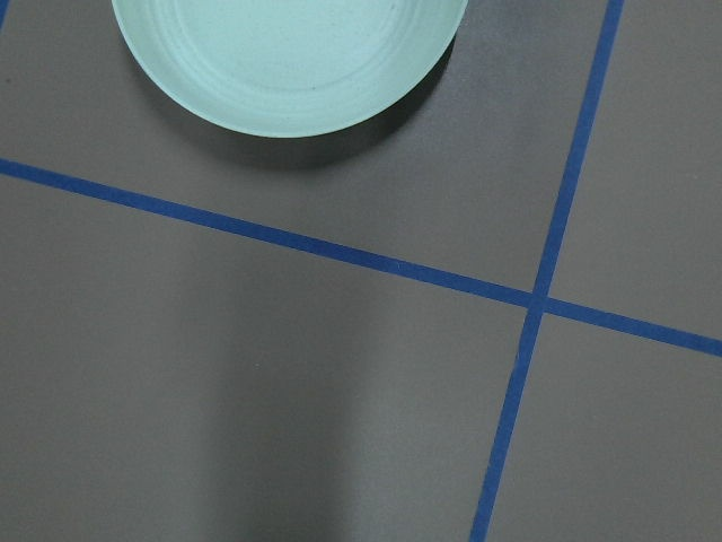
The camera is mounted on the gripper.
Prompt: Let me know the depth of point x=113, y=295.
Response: about 35.2 cm

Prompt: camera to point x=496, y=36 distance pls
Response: about 34.6 cm

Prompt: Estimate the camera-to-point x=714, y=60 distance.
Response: about 34.2 cm

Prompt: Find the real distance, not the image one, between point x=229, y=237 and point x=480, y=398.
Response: about 19.8 cm

